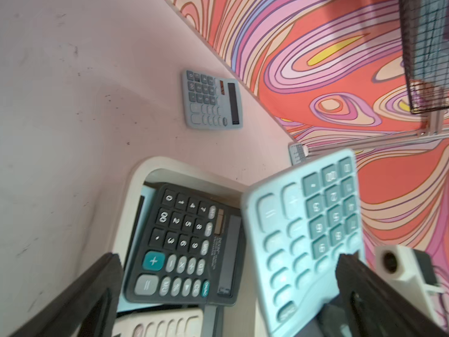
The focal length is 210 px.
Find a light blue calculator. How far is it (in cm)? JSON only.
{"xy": [301, 208], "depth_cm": 16.1}
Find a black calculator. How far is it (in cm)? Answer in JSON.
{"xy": [188, 254], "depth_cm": 25.6}
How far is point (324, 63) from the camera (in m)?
0.558
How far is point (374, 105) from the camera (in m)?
0.671
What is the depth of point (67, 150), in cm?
26.0
